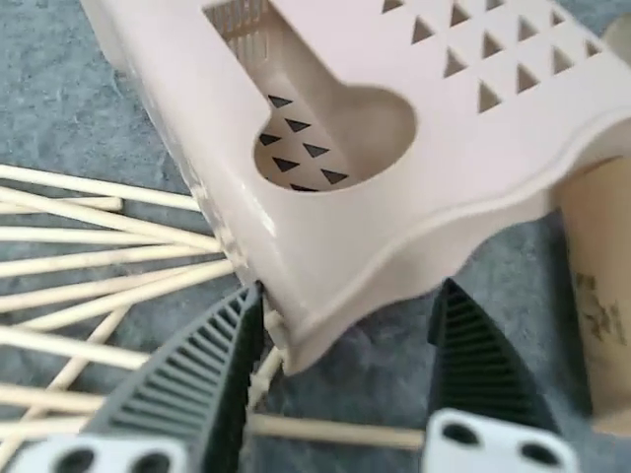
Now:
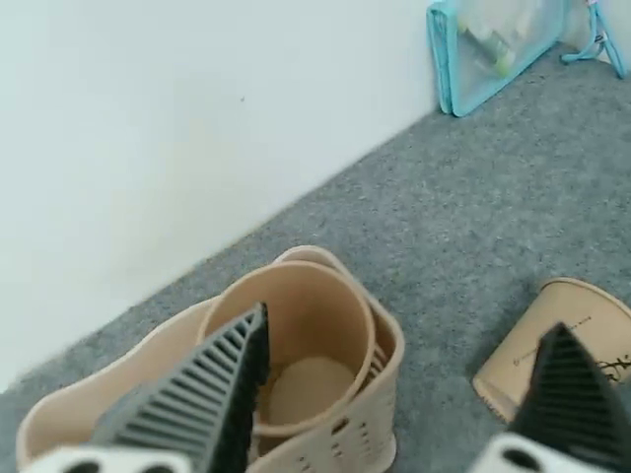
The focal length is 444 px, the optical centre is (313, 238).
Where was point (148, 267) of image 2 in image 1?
out of view
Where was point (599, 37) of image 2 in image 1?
out of view
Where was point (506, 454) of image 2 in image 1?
on the gripper
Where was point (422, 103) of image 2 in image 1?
out of view
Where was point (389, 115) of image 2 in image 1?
out of view
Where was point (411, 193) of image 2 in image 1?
out of view
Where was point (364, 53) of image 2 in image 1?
out of view
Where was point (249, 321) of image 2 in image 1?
on the gripper
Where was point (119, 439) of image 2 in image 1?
on the gripper
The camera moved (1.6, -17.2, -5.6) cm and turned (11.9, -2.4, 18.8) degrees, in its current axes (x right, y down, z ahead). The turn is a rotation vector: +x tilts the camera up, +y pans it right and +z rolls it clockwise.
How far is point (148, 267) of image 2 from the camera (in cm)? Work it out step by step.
In image 1: out of view, so can't triangulate
Estimated depth ≈ 39.6 cm
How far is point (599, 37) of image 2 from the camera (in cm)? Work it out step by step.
In image 1: out of view, so can't triangulate
Estimated depth ≈ 47.0 cm
